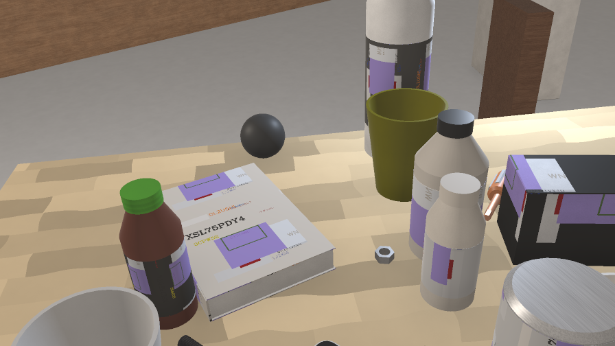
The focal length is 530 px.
Which is closest to the camera between the bottle at (157, 252) and the book at (245, 239)? Answer in a sentence.
=> From the camera's viewpoint, the closer of the bottle at (157, 252) and the book at (245, 239) is the bottle.
The bottle at (157, 252) from the nut at (382, 252), distance? Answer in a sentence.
=> distance from the bottle at (157, 252) to the nut at (382, 252) is roughly 216 mm
Could you estimate how far the spot at pixel (584, 228) is from the camera? Answer in a sentence.
=> As far as I can tell, the spot at pixel (584, 228) is 467 mm from the camera.
